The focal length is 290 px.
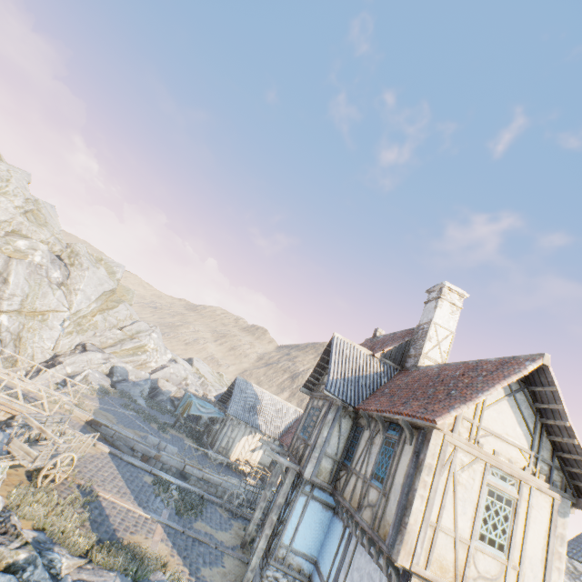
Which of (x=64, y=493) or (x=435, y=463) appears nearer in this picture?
(x=435, y=463)

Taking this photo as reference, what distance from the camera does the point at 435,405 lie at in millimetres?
7734

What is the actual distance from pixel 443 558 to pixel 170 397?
33.9m

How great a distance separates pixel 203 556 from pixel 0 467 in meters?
7.23

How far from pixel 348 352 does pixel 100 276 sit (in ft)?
116

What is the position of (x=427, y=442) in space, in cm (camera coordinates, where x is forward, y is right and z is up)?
(743, 350, -387)

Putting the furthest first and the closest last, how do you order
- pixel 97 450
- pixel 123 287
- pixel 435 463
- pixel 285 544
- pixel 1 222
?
pixel 123 287
pixel 1 222
pixel 97 450
pixel 285 544
pixel 435 463

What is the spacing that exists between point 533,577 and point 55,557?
1139cm

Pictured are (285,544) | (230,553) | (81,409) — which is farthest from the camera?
(81,409)

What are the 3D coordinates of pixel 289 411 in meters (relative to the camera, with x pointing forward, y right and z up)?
(28.19, -0.13, -11.67)

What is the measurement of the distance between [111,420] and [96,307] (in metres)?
20.7

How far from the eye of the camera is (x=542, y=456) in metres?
7.83

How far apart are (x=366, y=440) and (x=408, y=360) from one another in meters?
5.60

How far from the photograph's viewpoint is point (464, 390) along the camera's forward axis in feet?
26.2

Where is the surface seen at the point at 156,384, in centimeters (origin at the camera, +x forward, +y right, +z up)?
(3491, -1609, -1118)

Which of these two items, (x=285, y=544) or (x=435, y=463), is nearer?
(x=435, y=463)

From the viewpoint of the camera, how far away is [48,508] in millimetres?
8758

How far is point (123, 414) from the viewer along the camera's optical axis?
22.4 metres

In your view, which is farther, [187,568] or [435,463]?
[187,568]

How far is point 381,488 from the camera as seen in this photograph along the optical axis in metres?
8.07

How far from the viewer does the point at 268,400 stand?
27.5m

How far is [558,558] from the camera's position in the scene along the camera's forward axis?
278 inches

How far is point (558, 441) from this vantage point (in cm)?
782
